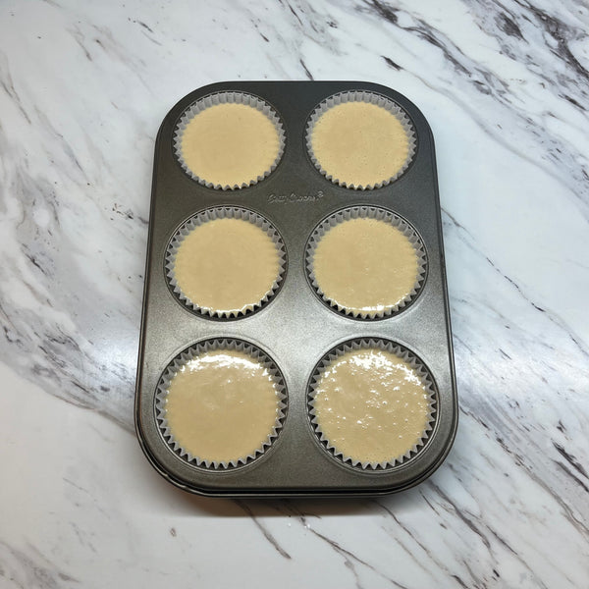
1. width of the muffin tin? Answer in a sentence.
It measures about 0.178 metres.
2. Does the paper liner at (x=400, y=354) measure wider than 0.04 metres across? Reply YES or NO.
YES
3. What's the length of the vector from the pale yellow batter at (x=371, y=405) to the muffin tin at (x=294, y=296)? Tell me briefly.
About 0.079 metres.
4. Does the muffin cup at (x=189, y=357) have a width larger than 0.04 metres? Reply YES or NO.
YES
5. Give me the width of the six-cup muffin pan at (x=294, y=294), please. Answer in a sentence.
It's about 0.180 metres across.
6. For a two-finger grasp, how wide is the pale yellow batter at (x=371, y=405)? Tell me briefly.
roughly 0.067 metres
